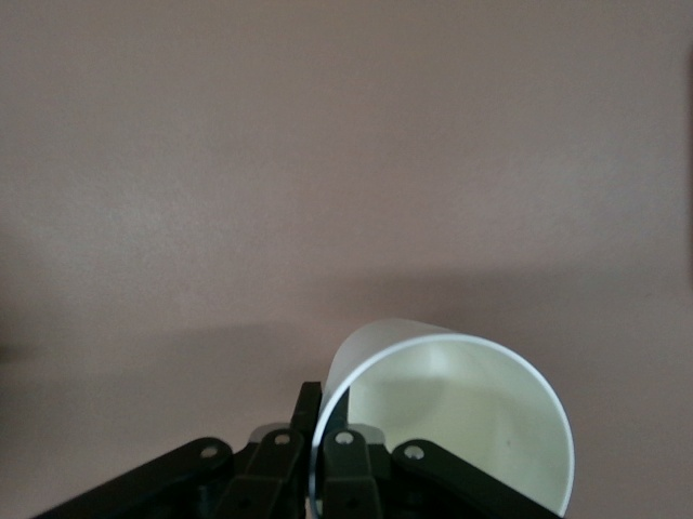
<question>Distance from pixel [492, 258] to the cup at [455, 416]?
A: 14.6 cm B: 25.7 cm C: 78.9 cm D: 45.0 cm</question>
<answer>A: 14.6 cm</answer>
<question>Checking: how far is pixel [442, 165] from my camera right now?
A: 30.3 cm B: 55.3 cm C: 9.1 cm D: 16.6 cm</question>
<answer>A: 30.3 cm</answer>
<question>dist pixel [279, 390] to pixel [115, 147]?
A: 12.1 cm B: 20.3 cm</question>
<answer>B: 20.3 cm</answer>
